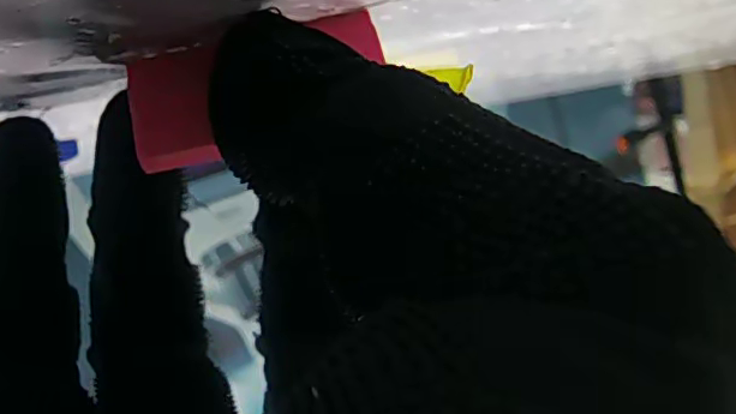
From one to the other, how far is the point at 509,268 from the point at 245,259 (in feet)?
2.20

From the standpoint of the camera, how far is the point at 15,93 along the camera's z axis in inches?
3.69

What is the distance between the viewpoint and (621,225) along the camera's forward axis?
2.21 inches

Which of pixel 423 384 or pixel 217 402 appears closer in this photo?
pixel 423 384

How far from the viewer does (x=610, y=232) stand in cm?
5.6

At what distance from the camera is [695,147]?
1.36 meters

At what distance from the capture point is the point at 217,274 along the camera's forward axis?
2.249ft

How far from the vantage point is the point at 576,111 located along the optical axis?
1.08m

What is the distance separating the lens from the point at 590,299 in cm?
5.4

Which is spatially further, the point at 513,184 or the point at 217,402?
the point at 217,402

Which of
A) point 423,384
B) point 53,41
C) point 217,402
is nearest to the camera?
point 423,384

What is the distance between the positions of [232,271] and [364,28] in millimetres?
629

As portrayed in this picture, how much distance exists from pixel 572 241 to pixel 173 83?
0.06m

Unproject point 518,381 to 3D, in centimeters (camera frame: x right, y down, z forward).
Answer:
(0.9, 1.1, 4.7)

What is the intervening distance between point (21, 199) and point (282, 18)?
5.2cm

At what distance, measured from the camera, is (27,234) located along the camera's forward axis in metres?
0.10

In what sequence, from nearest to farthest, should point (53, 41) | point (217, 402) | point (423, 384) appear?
point (423, 384) < point (53, 41) < point (217, 402)

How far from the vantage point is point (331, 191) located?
64mm

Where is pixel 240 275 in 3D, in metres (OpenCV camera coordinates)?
(-0.136, 0.073, 0.703)

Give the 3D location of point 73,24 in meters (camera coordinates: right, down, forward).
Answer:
(-0.031, -0.019, 0.064)

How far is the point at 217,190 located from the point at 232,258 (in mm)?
74

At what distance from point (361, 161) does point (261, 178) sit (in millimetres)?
16

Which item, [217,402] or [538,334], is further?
[217,402]
